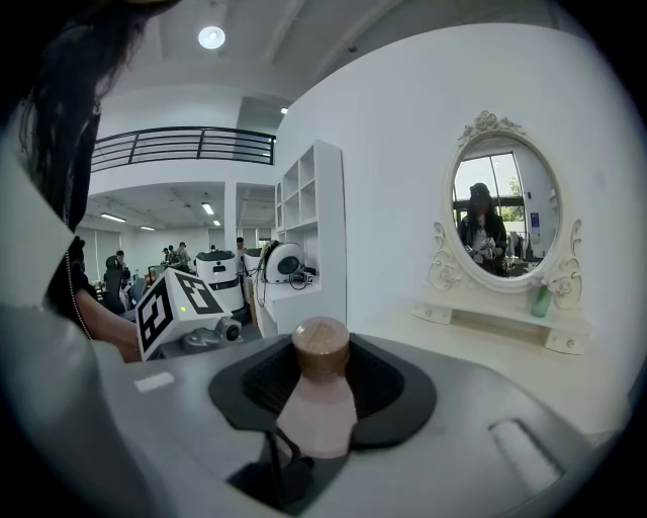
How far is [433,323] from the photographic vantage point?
505 millimetres

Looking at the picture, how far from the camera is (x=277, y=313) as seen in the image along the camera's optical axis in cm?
91.5

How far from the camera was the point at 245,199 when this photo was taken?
373.2cm

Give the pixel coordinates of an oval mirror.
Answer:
(499, 208)

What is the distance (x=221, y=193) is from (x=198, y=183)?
2.876 feet

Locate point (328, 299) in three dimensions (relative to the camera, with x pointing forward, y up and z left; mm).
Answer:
(1122, -323, -34)

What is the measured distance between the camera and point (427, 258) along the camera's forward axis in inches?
26.47

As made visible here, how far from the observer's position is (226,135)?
2466 mm

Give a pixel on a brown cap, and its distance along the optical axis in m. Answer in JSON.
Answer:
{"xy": [320, 348], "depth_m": 0.080}

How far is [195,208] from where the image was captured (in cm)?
369.9

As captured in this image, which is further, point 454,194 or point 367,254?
point 367,254

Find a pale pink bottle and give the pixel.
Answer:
(314, 410)

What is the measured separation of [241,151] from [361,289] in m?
3.66

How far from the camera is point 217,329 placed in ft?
0.43

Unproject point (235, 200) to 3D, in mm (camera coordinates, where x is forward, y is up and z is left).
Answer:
(2532, 1052, 1655)

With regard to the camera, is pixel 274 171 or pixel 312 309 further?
pixel 274 171

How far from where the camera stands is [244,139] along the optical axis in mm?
2641

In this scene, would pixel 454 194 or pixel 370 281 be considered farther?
pixel 370 281

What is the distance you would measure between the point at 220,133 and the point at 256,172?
52.01 inches

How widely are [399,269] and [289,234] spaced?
1183mm
